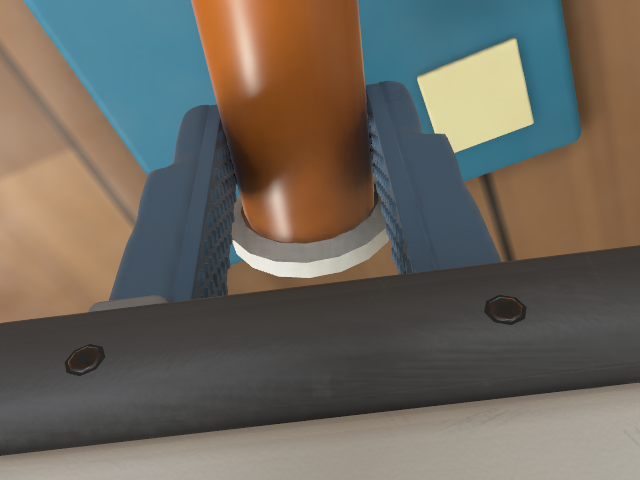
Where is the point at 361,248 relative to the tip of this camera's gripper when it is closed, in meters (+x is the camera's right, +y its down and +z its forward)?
(0.016, 0.032, -0.008)

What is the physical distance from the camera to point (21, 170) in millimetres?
238

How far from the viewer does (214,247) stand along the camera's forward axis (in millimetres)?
123

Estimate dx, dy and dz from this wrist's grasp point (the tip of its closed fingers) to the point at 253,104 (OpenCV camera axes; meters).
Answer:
(-0.009, 0.000, -0.030)

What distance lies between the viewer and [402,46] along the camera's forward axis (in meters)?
0.206

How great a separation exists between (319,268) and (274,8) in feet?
0.205

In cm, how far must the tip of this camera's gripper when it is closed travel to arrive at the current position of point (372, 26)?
6.2

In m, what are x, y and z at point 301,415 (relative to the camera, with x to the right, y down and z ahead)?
(-0.002, 0.019, 0.065)

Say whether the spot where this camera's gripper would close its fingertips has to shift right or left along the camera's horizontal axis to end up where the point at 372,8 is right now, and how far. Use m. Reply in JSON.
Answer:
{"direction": "right", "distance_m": 0.022}

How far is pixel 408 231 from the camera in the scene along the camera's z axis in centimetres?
10.6

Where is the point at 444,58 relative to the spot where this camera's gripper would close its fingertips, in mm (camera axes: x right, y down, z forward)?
(48, -33, 48)

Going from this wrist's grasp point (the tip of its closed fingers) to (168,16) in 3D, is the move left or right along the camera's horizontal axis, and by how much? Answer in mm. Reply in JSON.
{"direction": "left", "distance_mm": 43}

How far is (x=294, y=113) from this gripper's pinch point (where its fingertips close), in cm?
3.0

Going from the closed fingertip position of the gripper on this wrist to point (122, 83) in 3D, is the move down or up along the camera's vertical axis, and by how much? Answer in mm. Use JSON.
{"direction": "up", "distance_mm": 24}

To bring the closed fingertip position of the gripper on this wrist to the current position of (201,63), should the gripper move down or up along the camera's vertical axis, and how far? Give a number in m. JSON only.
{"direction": "up", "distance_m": 0.030}

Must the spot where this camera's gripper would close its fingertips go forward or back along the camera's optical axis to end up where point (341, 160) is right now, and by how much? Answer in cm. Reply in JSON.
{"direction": "back", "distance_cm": 1.8}

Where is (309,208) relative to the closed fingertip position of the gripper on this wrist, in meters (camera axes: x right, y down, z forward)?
(0.003, 0.022, -0.014)

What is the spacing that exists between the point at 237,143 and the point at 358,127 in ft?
0.094

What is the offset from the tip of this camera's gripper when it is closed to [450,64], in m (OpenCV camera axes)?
(0.050, -0.030, 0.048)

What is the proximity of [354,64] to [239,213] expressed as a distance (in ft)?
0.176
